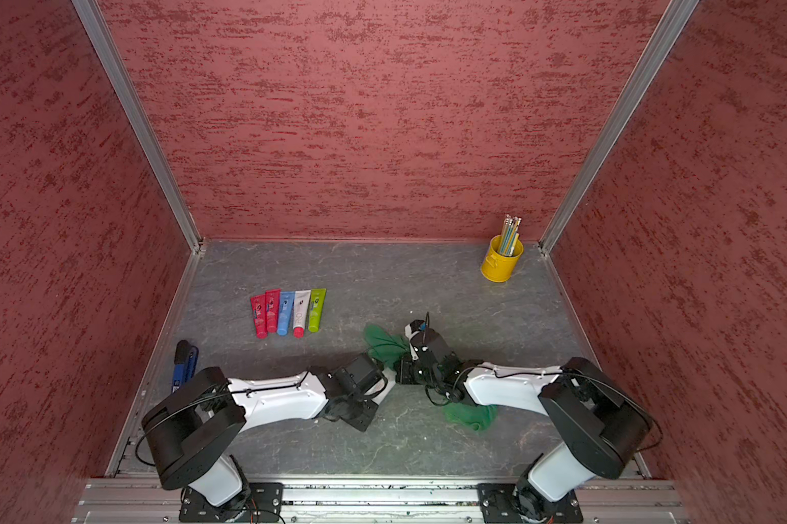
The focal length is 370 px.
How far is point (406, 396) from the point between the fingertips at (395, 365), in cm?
8.0
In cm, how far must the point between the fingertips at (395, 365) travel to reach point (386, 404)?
9.8
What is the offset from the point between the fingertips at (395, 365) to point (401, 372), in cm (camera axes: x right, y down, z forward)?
0.3, -1.0, -10.9
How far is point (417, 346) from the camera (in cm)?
74.0
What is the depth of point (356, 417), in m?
0.77
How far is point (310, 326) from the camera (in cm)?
100.5
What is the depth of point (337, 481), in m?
0.79
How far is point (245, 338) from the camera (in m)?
1.00
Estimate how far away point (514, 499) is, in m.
0.75
